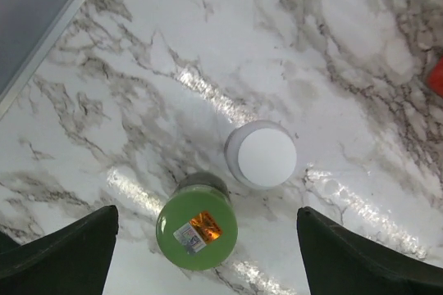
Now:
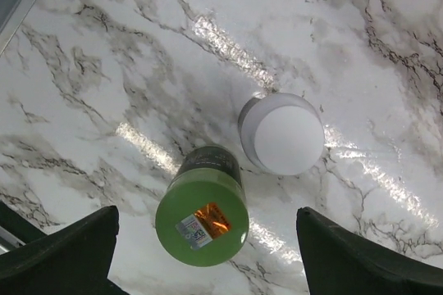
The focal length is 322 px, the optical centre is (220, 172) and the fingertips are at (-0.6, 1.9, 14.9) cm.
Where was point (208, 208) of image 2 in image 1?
[201, 216]
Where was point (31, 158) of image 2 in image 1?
[37, 192]
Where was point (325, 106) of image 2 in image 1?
[299, 134]
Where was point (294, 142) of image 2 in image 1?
[272, 157]
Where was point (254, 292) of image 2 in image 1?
out of view
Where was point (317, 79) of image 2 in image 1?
[290, 110]
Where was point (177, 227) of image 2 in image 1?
[175, 235]
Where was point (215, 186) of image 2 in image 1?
[207, 196]
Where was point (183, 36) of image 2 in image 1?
[173, 79]
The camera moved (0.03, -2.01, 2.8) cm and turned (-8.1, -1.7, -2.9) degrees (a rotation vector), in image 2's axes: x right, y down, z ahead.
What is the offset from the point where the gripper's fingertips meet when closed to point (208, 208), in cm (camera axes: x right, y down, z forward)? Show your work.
In image 1: (201, 216)
Lens distortion: small
With the camera's turn undone = (201, 216) rotated by (8.1, 1.7, 2.9) degrees = (210, 169)
Disparity in y = 169 - 208 = -39 px
Pixels from centre = 169 - 172 = -3 px
Depth = (focal length × move down - pixels from centre × move ahead) / disparity = (322 × (-2.01) - (-3) × 2.8) / (-39) = (-647.22 - (-8.4)) / (-39) = -638.82 / (-39) = 16.4 cm
Right of the camera = (x - centre x) × depth / focal length = (208 - 220) × 16.4 / 322 = -0.6 cm
Down from the camera = (y - centre y) × depth / focal length = (208 - 172) × 16.4 / 322 = 1.8 cm
From the fingertips = (right, down, depth) - fingertips = (-0.6, 1.8, 16.4) - (-0.6, 1.9, 14.9) = (0.0, -0.1, 1.5) cm
Between the fingers? maybe
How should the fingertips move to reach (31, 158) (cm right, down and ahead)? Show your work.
In image 1: (37, 192)
Lens distortion: small
With the camera's turn undone = (37, 192) rotated by (8.1, 1.7, 2.9) degrees = (49, 138)
Disparity in y = 138 - 158 = -20 px
Pixels from centre = 138 - 172 = -34 px
Depth = (focal length × move down - pixels from centre × move ahead) / disparity = (322 × (-2.01) - (-34) × 2.8) / (-20) = (-647.22 - (-95.2)) / (-20) = -552.02 / (-20) = 27.6 cm
Right of the camera ≈ -16.4 cm
Down from the camera ≈ -1.2 cm
From the fingertips = (right, down, depth) - fingertips = (-16.4, -1.2, 27.6) - (-0.6, 1.9, 14.9) = (-15.8, -3.1, 12.7) cm
Between the fingers? no
